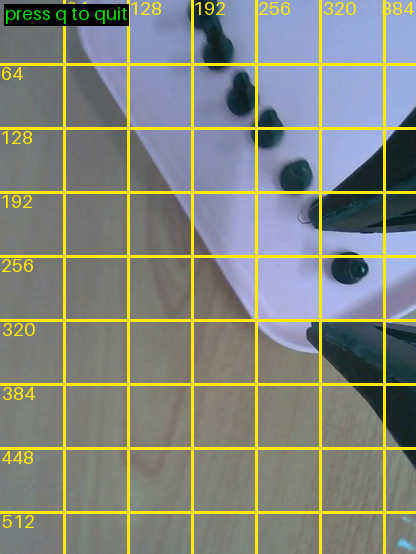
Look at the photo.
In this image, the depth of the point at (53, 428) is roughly 196 mm.
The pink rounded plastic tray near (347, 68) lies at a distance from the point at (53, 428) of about 248 mm.
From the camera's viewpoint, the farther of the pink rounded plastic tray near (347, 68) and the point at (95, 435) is the point at (95, 435).
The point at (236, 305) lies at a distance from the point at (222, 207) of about 51 mm.
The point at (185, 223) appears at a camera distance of 179 mm.
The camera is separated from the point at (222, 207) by 173 mm.
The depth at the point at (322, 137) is 165 mm.
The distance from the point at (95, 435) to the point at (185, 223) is 130 mm.
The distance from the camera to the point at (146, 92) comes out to 175 mm.
